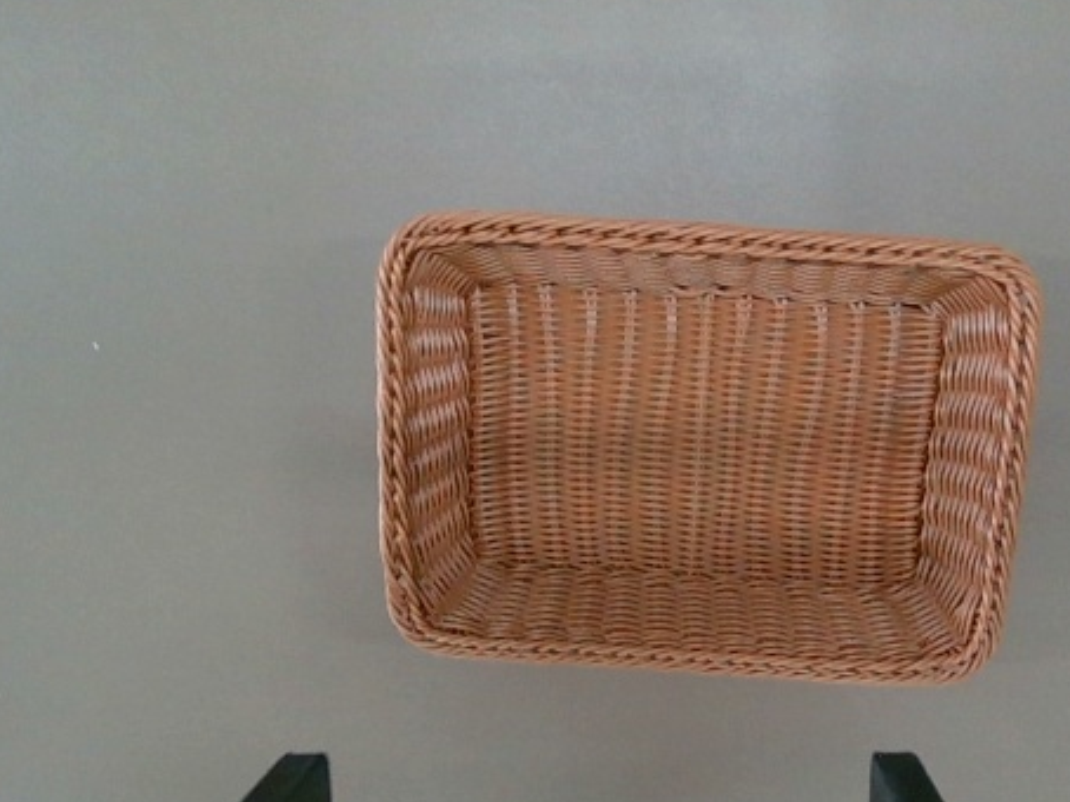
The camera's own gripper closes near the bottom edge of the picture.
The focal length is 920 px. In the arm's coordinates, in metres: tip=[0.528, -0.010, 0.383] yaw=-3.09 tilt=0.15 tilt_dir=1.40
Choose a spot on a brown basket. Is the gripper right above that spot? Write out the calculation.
Brown basket: pixel (682, 446)
Where the gripper would land: (664, 380)
Gap right in the image ~ 0.010 m
Gap up in the image ~ -0.041 m
Image right, in the arm's axes = (cos(yaw), sin(yaw)) = (cos(-3.09), sin(-3.09)) = (-0.999, -0.052)
Image up, in the arm's axes = (-sin(yaw), cos(yaw)) = (0.052, -0.999)
Move = gap right * image right + gap up * image up = 0.010 * (-0.999, -0.052) + (-0.041) * (0.052, -0.999) = (-0.012, 0.040) m
Goal = tip + move = (0.528, -0.010) + (-0.012, 0.040) = (0.516, 0.030) m
Distance to move = sqrt((-0.012)**2 + 0.040**2) = 0.042 m
Lined up (within 0.02 m)? 0.042 >= 0.02, so no
